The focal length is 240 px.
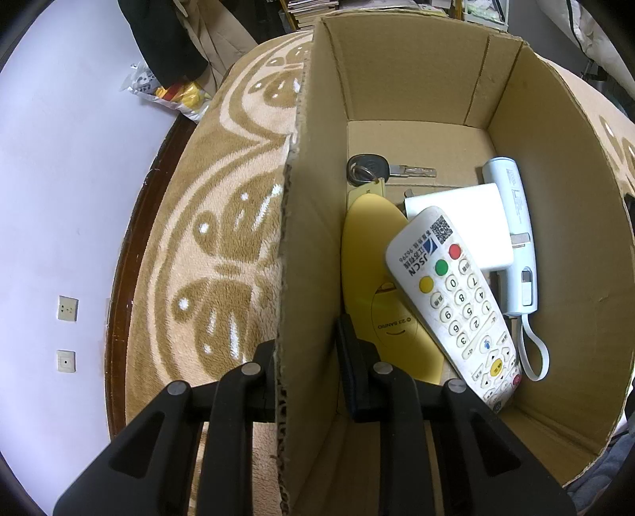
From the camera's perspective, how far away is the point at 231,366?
186 millimetres

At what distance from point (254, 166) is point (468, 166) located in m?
0.20

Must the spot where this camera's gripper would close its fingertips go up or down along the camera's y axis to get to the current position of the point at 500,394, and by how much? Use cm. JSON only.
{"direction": "down", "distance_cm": 5.2}

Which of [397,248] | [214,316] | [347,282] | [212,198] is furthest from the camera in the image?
[212,198]

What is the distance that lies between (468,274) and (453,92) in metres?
0.15

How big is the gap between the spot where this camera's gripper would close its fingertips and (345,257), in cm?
4.0

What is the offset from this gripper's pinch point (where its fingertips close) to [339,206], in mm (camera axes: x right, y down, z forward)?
(14, -64, 4)

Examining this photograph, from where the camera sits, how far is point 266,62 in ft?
0.98

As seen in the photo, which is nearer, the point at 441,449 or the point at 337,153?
the point at 441,449

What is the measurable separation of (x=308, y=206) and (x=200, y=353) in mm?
185

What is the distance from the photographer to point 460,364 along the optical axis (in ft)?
0.34

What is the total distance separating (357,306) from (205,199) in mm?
200

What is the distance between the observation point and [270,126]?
240 millimetres

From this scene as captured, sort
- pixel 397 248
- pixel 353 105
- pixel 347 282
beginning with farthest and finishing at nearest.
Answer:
pixel 353 105 > pixel 347 282 > pixel 397 248

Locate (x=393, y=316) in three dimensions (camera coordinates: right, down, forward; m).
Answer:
(0.040, 0.028, 0.116)

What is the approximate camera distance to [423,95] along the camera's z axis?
0.490 ft

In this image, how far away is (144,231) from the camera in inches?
34.11

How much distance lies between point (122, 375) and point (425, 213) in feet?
3.96

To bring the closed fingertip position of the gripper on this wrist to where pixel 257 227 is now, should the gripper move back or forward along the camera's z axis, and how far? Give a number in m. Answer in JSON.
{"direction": "forward", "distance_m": 0.078}

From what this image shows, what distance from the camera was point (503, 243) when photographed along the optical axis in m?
0.11

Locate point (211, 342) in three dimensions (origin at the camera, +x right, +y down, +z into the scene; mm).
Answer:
(-91, 73, 195)

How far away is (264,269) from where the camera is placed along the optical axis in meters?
0.19

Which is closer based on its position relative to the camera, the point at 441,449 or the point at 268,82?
the point at 441,449

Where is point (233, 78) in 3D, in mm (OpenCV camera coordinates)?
(-136, -306, 316)

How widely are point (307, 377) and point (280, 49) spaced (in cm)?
46.5

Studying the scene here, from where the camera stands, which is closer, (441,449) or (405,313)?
(441,449)

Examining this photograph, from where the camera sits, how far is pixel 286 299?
6.4cm
